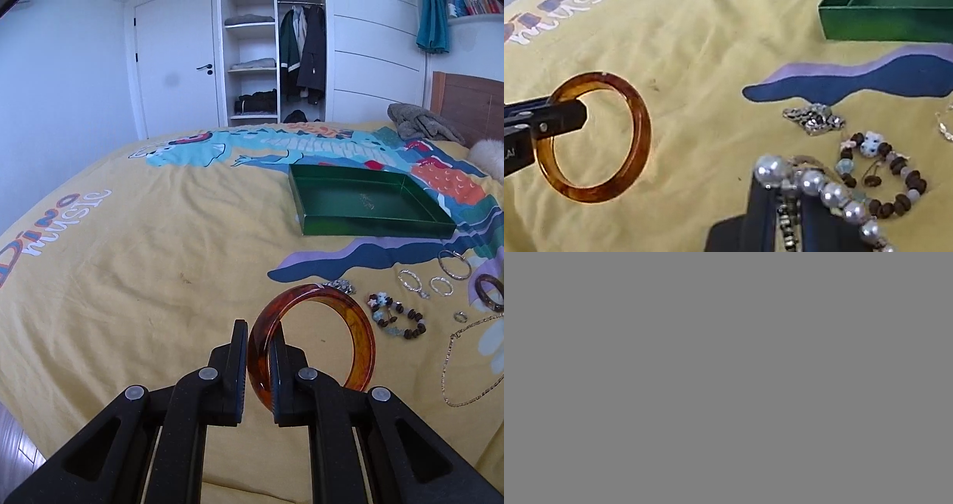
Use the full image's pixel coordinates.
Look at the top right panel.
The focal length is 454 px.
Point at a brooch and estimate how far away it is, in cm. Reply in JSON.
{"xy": [814, 119], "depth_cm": 34.7}
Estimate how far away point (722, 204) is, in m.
0.299
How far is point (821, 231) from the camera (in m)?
0.093
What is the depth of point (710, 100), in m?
0.408
